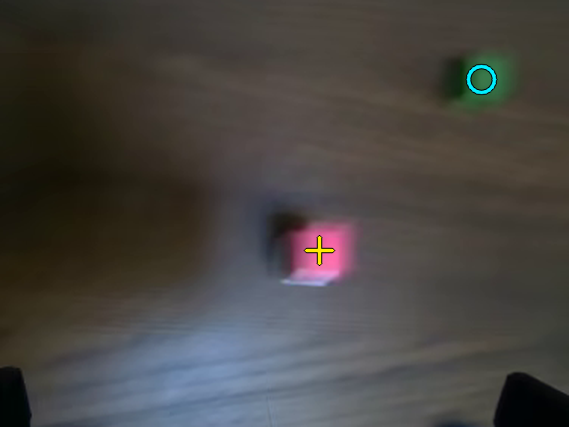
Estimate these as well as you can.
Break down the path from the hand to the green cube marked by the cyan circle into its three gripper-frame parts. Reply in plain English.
Shift 13.7 centimeters to the right, 1.7 centimeters up and 25.4 centimeters forward.
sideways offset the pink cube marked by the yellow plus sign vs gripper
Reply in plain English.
2.9 centimeters to the right, approximately.
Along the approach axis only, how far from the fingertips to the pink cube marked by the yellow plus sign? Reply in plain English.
Roughly 15.9 centimeters ahead of the tips.
